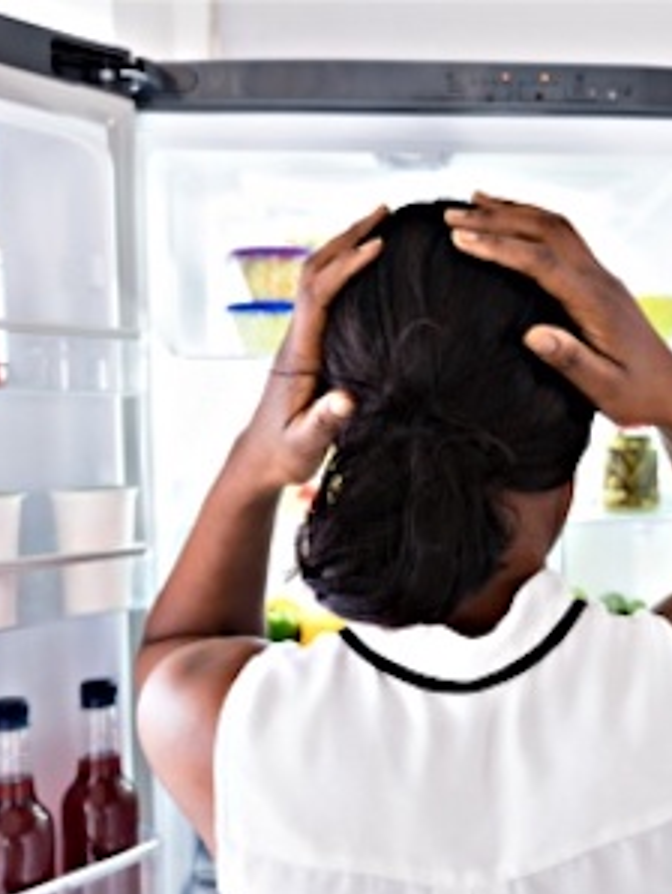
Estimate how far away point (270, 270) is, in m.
1.49
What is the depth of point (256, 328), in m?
1.49
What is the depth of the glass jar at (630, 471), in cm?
163.4
